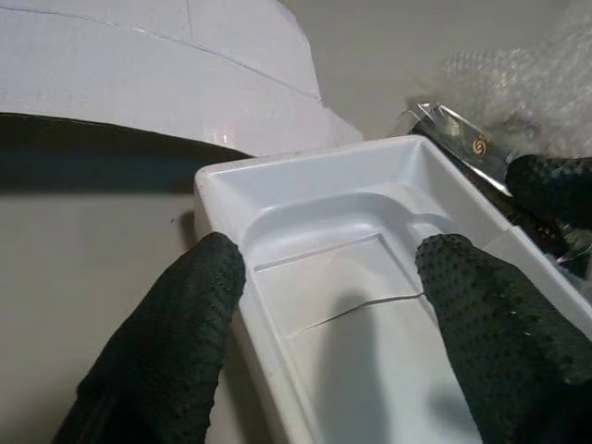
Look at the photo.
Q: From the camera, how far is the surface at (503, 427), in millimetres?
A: I'd estimate 64 mm.
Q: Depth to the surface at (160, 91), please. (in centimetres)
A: The depth is 13.3 cm.
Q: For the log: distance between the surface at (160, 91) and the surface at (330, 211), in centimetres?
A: That's roughly 7.7 cm.
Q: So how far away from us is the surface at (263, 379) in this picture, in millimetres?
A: It's 89 mm away.
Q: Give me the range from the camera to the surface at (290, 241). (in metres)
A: The camera is 0.137 m from the surface at (290, 241).
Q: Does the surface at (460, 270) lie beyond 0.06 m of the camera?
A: Yep
